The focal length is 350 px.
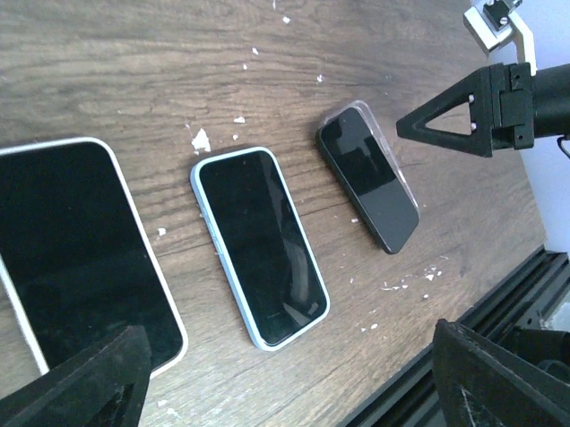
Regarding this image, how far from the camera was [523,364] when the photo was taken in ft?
0.215

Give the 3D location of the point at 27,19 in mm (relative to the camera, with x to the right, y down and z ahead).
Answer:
(-162, -123, 222)

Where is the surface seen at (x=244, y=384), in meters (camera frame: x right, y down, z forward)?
(-0.030, 0.125, 0.254)

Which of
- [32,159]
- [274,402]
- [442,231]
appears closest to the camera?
[32,159]

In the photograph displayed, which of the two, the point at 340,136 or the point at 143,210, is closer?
the point at 143,210

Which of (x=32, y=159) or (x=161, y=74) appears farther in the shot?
(x=161, y=74)

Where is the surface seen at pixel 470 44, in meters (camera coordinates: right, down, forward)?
(0.322, -0.294, 0.603)

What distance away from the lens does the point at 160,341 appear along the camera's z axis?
0.216 metres

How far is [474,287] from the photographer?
1.500ft

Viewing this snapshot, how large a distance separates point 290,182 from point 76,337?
19.8 centimetres

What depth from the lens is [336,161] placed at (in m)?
0.335

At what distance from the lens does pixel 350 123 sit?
0.359m

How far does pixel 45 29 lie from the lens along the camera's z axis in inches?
8.93

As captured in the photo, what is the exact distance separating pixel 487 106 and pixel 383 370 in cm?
25.1

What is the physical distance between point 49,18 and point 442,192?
43.8 cm

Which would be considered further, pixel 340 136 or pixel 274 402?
pixel 340 136

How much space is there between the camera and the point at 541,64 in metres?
0.625

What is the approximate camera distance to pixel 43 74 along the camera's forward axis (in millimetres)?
221

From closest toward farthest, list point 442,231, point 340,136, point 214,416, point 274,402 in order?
point 214,416
point 274,402
point 340,136
point 442,231

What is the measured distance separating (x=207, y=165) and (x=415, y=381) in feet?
0.987

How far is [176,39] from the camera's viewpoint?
0.279 metres

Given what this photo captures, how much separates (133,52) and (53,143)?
96 millimetres

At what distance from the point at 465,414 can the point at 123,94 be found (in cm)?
26.3
